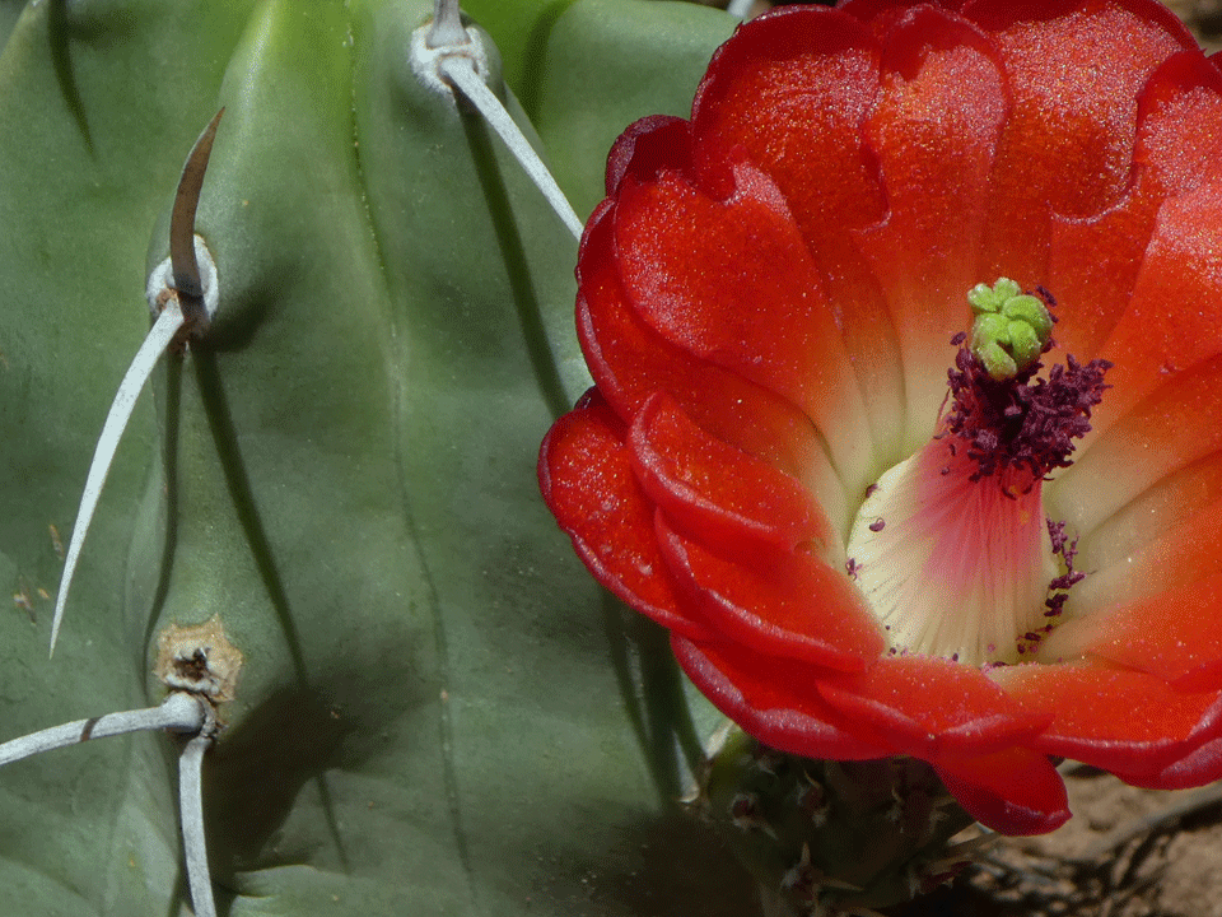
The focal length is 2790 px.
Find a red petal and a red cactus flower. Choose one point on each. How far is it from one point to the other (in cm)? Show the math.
Red petal: pixel (808, 161), depth: about 13.8 cm
Red cactus flower: pixel (1031, 410), depth: about 13.6 cm
Offset across the image: about 1.6 cm
Depth offset = 13.8 - 13.6 = 0.2 cm
Distance = sqrt(offset across the image^2 + depth offset^2) = sqrt(1.6^2 + 0.2^2) = 1.6 cm
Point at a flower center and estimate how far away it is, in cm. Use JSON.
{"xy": [980, 497], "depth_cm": 14.0}
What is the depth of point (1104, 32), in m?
0.140
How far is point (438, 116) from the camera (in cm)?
13.6
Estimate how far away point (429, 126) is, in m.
0.137
